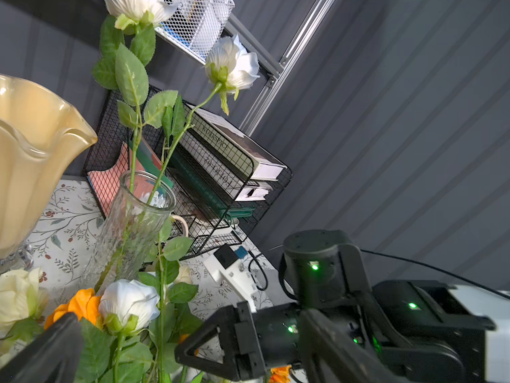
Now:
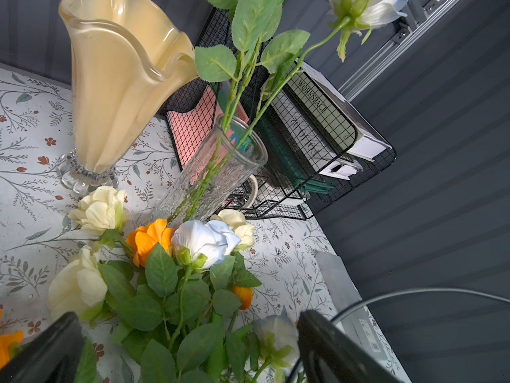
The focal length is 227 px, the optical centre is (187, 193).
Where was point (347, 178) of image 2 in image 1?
[262, 198]
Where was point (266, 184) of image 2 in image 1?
[196, 220]
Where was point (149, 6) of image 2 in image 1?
[35, 87]
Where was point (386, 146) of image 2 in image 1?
[282, 167]
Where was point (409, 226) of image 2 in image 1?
[318, 227]
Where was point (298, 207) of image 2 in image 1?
[232, 233]
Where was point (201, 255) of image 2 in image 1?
[131, 317]
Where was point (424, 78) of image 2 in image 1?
[294, 110]
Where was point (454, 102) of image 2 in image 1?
[318, 125]
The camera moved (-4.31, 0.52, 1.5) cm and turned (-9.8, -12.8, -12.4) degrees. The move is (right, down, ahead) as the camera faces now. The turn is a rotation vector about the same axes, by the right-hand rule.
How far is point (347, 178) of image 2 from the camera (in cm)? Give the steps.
Same point in image 1: (262, 198)
Lens distortion: small
Without the rotation = (262, 198) rotated by (9.8, 12.8, 12.4) degrees = (325, 181)
Shift in x = 325 − 347 = -22 px
Pixels from centre = 325 − 187 = 138 px
Depth = (focal length × move right − pixels from centre × move ahead) ÷ shift = (227 × (-4.31) − 138 × 1.5) ÷ (-22) = (-978.37 − 207) ÷ (-22) = -1185.37 ÷ (-22) = 53.9 cm
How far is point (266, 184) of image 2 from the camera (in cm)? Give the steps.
Same point in image 1: (196, 220)
Lens distortion: small
Without the rotation = (196, 220) rotated by (9.8, 12.8, 12.4) degrees = (246, 188)
Shift in x = 246 − 266 = -20 px
Pixels from centre = 246 − 187 = 59 px
Depth = (focal length × move right − pixels from centre × move ahead) ÷ shift = (227 × (-4.31) − 59 × 1.5) ÷ (-20) = (-978.37 − 88.5) ÷ (-20) = -1066.87 ÷ (-20) = 53.3 cm
